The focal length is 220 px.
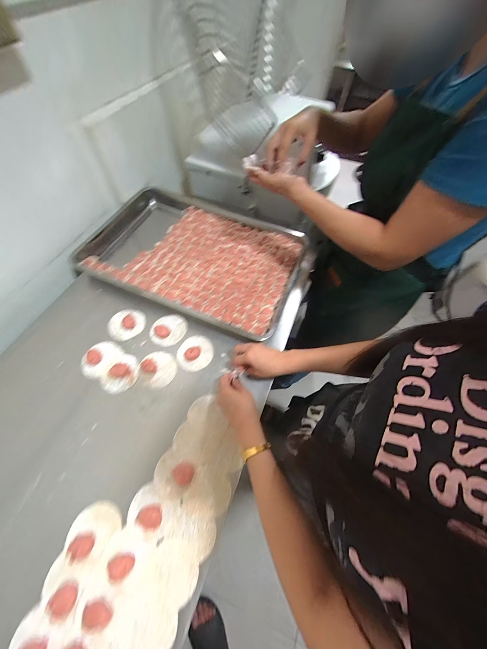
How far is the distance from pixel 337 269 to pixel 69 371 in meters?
0.725

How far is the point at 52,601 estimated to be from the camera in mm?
334

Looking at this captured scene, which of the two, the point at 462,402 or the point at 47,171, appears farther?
the point at 47,171

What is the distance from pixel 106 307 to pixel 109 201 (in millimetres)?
346

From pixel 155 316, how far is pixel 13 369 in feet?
0.998

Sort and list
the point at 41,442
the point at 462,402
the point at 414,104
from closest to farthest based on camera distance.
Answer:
the point at 462,402 < the point at 414,104 < the point at 41,442

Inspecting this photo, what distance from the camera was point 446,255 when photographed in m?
0.467

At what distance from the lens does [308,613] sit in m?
0.220

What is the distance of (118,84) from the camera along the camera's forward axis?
2.279 ft

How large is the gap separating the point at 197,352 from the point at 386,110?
27.96 inches

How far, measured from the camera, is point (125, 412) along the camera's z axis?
477 mm

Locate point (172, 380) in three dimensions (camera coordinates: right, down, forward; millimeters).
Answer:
(-163, 129, 517)

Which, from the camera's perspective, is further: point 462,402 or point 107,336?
point 107,336

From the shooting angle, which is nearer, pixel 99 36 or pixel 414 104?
pixel 414 104

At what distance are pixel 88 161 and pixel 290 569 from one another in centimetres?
90.8

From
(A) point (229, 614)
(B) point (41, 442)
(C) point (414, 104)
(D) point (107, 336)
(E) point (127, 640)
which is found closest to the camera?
(E) point (127, 640)

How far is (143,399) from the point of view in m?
0.491

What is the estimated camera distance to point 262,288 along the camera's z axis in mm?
615

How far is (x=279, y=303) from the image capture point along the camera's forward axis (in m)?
0.597

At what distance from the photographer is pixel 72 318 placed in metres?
0.555

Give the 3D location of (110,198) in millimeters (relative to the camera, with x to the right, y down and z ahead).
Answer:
(-400, -381, 674)

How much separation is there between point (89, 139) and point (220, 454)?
0.806m

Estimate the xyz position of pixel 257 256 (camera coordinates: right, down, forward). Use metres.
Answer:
(0.043, -0.203, 0.665)
